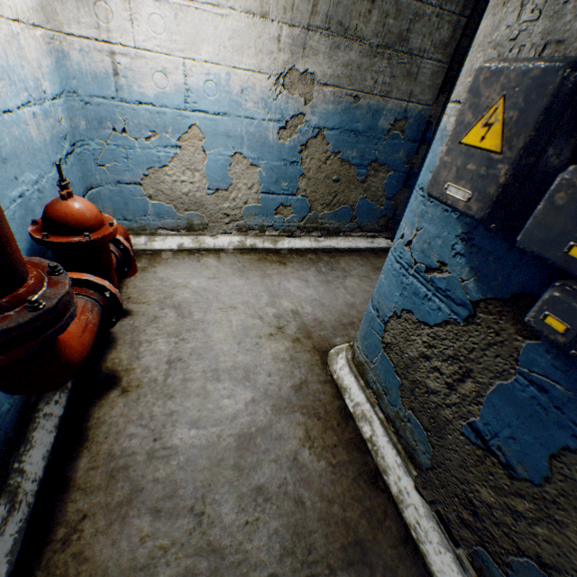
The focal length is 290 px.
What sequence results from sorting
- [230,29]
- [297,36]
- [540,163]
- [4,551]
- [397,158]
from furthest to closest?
[397,158]
[297,36]
[230,29]
[4,551]
[540,163]

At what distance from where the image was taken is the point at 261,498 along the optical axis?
4.37 ft

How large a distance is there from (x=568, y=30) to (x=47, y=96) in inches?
94.2

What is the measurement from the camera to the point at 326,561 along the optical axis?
1.19 meters

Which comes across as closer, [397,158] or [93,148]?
[93,148]

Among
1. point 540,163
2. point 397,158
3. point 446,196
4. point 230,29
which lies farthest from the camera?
point 397,158

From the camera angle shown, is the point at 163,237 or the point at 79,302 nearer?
the point at 79,302

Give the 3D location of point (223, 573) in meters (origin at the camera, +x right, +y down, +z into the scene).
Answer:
(-0.25, 1.10, 1.11)

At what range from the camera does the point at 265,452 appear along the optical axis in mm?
1499

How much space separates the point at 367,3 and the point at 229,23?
3.66 ft

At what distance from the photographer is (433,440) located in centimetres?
126

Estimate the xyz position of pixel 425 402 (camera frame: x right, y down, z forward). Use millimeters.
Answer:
(612, 511, 1293)

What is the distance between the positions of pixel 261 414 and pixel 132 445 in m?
0.66

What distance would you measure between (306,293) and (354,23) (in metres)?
2.26

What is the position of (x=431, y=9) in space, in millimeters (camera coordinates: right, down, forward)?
(1205, -2354, 2434)

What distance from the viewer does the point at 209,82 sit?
2299 mm

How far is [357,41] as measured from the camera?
2.43m

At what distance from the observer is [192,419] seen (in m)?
1.58

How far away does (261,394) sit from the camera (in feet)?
5.81

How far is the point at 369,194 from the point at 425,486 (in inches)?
112

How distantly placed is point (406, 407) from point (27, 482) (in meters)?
1.68

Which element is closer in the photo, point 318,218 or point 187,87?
point 187,87

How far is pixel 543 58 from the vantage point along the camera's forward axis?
689mm
